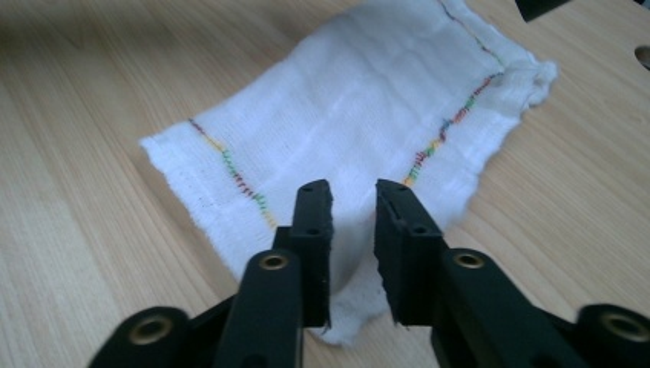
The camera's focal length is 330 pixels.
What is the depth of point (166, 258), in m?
0.144
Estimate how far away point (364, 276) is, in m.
0.149
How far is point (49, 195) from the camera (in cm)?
15.0
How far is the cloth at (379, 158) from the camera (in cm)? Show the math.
Real span ≈ 13.5 cm
Endpoints: (269, 70), (456, 219)
Apparent span = √((456 - 269)² + (219 - 70)²) = 239 px
Distance = focal length · real span / apparent span = 330 · 13.5 / 239 = 18.6 cm
